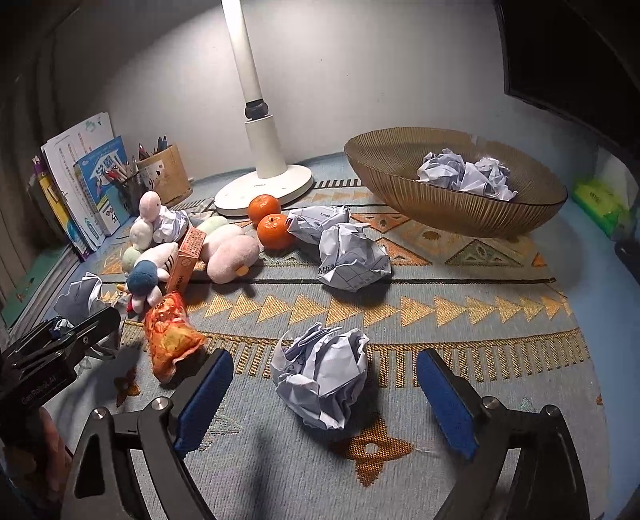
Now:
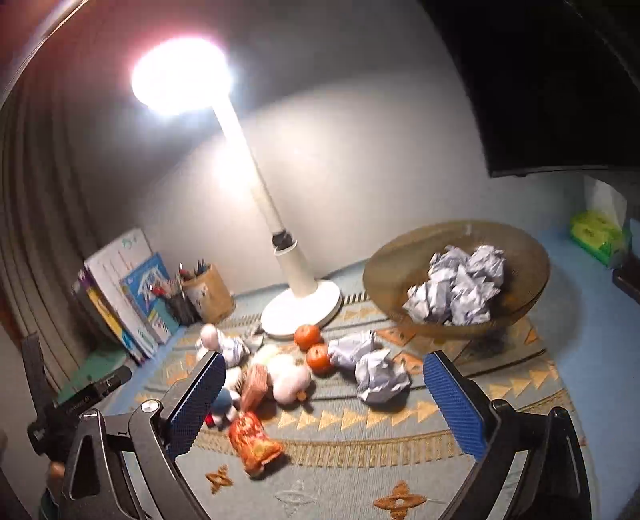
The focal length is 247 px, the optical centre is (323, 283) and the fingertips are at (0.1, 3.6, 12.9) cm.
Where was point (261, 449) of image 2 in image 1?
[174, 340]
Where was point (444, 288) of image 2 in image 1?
[444, 180]
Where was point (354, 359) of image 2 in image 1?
[320, 227]
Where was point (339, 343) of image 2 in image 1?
[303, 210]
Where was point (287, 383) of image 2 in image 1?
[227, 253]
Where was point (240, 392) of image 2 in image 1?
[169, 270]
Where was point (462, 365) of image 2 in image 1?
[459, 265]
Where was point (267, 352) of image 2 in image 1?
[211, 222]
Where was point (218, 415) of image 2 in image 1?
[139, 298]
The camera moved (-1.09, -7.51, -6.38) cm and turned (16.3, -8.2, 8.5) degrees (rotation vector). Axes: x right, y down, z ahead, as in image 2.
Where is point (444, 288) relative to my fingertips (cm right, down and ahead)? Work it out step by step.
In image 1: (444, 180)
Lens distortion: too large to triangulate
Estimated depth ~ 27.3 cm
Right of the camera ~ 14.6 cm
Down from the camera ~ 0.6 cm
Offset = (right, down, depth) - fingertips = (14.6, 0.6, 27.3) - (0.1, 3.6, 12.9) = (14.5, -3.0, 14.4) cm
Is that point where the fingertips would close? no
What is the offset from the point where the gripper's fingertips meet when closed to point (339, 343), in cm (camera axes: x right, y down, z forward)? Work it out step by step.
In image 1: (303, 210)
Lens distortion: small
With the camera's turn undone = (303, 210) rotated by (-16.3, 8.2, -8.5) degrees = (334, 283)
Shift in y = 283 - 343 = -60 px
Pixels from centre = 283 - 283 = 0 px
Depth = (focal length * move down - pixels from centre * move ahead) / shift = (247 * (-7.51) - 0 * (-6.38)) / (-60) = (-1854.97 - 0) / (-60) = -1854.97 / (-60) = 30.9 cm
Right of the camera ~ 2.1 cm
Down from the camera ~ 7.6 cm
Offset = (right, down, depth) - fingertips = (2.1, 7.6, 30.9) - (0.1, 3.6, 12.9) = (2.0, 4.0, 18.0) cm
Is that point where the fingertips would close? no
